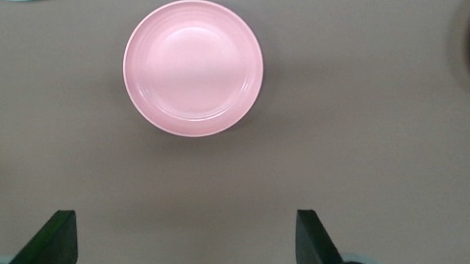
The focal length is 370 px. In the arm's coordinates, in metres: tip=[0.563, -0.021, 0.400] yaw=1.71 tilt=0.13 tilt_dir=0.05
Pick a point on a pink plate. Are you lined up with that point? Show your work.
Pink plate: pixel (193, 60)
Where the gripper would land: (206, 63)
Error right in the image ≈ -0.018 m
Error up in the image ≈ 0.007 m
Image right, in the arm's axes = (cos(yaw), sin(yaw)) = (cos(1.71), sin(1.71)) = (-0.139, 0.990)
Image up, in the arm's axes = (-sin(yaw), cos(yaw)) = (-0.990, -0.139)
Move = error right · image right + error up · image up = -0.018 · (-0.139, 0.990) + 0.007 · (-0.990, -0.139) = (-0.004, -0.019) m
New position = tip + move = (0.563, -0.021) + (-0.004, -0.019) = (0.559, -0.040) m
Distance to move = √((-0.004)² + (-0.019)²) = 0.019 m
Lined up (within 0.02 m)? 0.019 < 0.02, so yes
